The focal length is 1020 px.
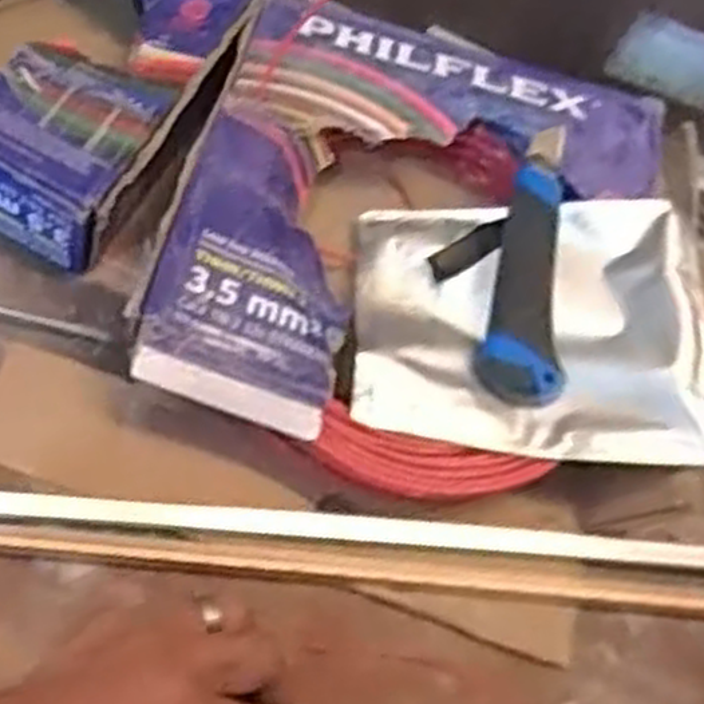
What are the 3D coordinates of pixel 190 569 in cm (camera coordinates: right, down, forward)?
(-8.4, 10.8, 53.9)

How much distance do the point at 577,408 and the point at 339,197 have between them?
0.203 m

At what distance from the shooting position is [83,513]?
0.530 m

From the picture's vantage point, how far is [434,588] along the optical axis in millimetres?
569

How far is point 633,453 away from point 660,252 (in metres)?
0.117

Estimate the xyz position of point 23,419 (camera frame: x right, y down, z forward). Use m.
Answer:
(-0.180, 0.038, 0.553)

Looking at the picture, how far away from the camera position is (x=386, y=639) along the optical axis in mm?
555

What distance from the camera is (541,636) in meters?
0.578

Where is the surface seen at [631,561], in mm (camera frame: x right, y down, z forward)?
(141, 104, 600)

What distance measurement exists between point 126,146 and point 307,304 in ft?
0.444

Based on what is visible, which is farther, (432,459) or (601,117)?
(601,117)

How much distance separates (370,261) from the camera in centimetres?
62.9

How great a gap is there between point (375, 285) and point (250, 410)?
0.127 meters

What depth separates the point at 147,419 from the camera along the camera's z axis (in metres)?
0.569

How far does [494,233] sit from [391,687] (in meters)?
0.256

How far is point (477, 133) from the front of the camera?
669 mm

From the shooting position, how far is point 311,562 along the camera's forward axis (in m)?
0.555

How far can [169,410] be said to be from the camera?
1.872 ft

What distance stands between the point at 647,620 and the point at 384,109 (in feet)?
1.013

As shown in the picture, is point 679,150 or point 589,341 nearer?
point 589,341
